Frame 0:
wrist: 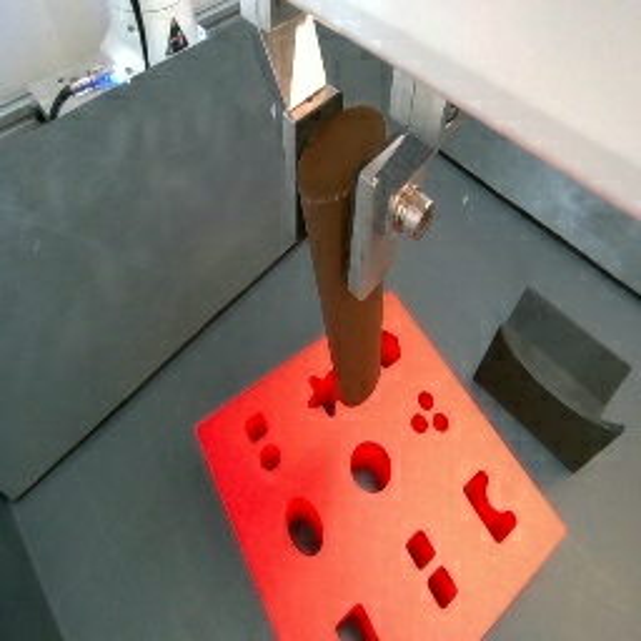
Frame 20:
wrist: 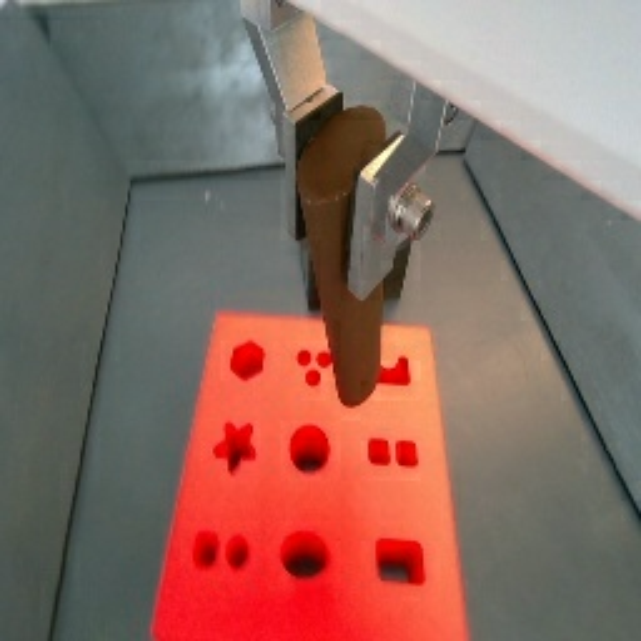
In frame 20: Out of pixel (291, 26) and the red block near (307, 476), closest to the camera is pixel (291, 26).
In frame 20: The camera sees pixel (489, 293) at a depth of 0.51 m.
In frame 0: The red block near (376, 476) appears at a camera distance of 0.37 m.
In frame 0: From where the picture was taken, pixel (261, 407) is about 0.36 m away.
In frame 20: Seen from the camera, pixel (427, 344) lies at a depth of 0.41 m.
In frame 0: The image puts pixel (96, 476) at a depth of 0.38 m.
